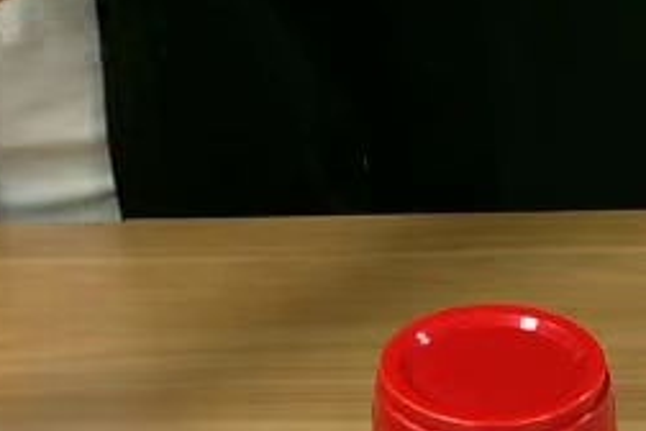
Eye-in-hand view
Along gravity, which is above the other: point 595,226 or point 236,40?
point 236,40
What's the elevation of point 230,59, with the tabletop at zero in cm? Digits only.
10.0
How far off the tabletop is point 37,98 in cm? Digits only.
8.2
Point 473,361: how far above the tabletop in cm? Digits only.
11.0
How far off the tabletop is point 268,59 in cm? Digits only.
9.8
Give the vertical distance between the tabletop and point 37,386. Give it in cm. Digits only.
0.0
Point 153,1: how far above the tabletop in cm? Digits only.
14.1
